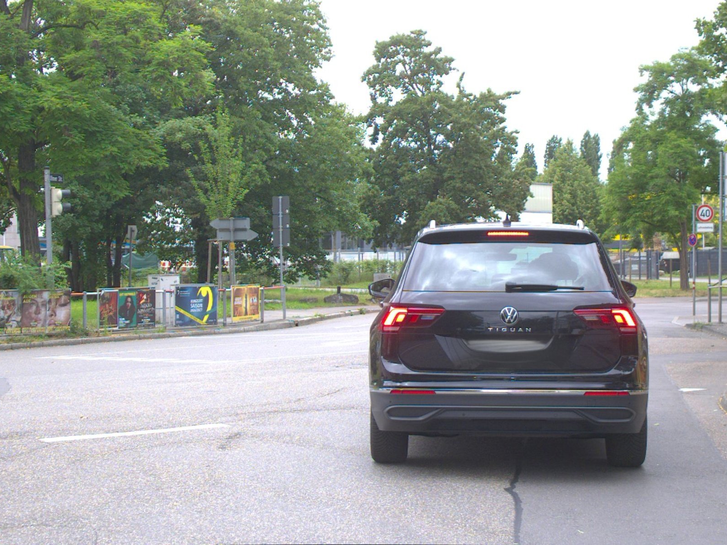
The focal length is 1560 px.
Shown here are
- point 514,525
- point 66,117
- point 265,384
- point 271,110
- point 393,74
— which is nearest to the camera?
point 514,525

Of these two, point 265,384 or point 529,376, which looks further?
point 265,384

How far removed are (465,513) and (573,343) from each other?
1360 mm

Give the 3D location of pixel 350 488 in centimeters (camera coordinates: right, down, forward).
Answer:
(-8, 129, 935)

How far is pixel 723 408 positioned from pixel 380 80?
58.6 metres

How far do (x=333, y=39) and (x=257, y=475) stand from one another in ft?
161

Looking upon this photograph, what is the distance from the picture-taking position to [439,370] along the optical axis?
951 cm

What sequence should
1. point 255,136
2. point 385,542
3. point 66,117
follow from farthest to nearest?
point 255,136, point 66,117, point 385,542

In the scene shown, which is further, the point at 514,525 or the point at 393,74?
the point at 393,74

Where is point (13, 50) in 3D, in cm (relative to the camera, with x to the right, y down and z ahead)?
(-806, -510, 3578)

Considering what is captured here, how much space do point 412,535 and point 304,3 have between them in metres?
51.1

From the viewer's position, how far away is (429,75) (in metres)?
71.8

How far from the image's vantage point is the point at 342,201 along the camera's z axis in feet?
186

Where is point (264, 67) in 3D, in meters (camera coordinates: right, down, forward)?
(-3.46, -7.11, 54.34)

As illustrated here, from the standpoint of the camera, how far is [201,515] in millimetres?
8445

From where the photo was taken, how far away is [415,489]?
9241 millimetres

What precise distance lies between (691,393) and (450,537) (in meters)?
8.43

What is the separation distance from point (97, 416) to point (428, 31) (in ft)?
197

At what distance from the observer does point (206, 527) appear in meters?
8.08

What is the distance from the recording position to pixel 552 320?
945 centimetres

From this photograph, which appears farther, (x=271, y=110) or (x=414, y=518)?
(x=271, y=110)

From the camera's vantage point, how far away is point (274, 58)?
54592mm

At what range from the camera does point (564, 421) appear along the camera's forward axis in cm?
942
